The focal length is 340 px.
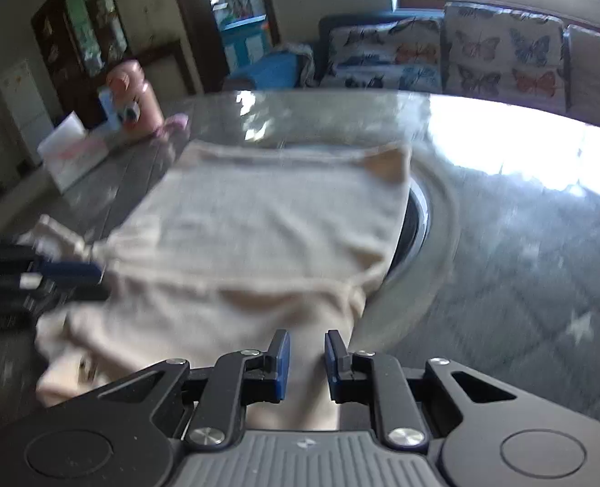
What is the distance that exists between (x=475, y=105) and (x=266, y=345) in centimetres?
46.5

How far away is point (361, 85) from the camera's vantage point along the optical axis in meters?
1.469

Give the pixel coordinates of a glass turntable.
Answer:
(425, 223)

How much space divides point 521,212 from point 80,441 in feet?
1.054

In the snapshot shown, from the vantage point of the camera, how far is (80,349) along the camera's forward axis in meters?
0.210

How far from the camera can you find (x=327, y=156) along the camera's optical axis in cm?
37.2

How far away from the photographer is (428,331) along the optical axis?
19.2 cm

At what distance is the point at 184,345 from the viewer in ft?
0.687

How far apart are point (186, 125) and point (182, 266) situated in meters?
0.401

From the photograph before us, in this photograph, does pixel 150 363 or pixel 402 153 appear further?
pixel 402 153

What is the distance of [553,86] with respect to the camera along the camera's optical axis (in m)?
1.132

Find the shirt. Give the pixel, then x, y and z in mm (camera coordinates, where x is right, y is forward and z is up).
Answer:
[261,223], at (-35, 305, 18)

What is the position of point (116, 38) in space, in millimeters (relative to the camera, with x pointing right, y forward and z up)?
(-1883, 2649, 2136)

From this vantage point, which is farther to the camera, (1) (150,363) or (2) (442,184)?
(2) (442,184)

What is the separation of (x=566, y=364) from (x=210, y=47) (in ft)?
9.849

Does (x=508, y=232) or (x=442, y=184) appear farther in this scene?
(x=442, y=184)

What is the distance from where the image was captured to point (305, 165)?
14.59 inches

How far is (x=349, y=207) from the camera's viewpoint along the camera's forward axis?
29.6 cm

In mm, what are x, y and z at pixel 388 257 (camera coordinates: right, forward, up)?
(63, 238, -10)
